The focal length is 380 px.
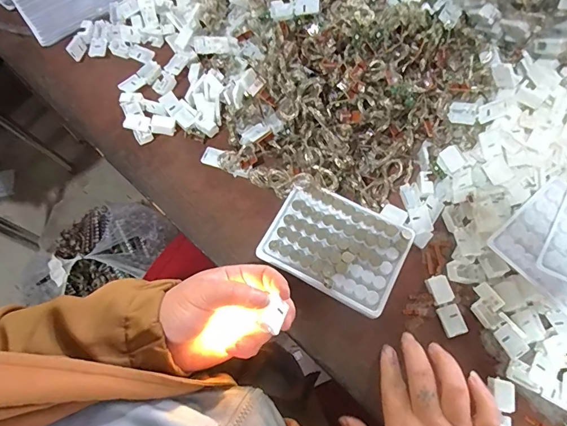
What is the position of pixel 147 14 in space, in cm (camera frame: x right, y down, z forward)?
(-17.5, -25.5, 49.5)

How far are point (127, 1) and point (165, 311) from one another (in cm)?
42.1

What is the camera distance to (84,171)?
1295 millimetres

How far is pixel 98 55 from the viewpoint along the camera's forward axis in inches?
19.51

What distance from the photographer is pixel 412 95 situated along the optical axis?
41.2 cm

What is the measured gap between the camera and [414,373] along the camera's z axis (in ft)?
0.996

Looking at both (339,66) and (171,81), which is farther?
(171,81)

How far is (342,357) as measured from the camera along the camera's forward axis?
0.355 meters

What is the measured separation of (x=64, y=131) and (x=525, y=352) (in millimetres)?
1444

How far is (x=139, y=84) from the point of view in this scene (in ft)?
1.543

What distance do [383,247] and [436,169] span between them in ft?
0.343

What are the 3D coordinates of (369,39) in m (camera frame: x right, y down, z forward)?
(0.091, -0.183, 0.407)

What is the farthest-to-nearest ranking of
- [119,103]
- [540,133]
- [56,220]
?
[56,220] > [119,103] > [540,133]

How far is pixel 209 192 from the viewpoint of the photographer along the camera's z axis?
16.68 inches

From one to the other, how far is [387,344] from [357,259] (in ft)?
0.269

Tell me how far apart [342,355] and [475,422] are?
115 mm

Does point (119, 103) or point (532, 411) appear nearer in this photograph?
point (532, 411)

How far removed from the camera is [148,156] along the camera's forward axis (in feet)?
1.449

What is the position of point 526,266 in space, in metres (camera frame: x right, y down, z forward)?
(0.217, 0.048, 0.344)

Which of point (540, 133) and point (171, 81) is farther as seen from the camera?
point (171, 81)

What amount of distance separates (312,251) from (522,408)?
22.6 centimetres

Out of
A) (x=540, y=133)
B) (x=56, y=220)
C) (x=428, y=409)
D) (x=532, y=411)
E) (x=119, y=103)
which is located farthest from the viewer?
(x=56, y=220)

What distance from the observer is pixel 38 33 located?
0.489m
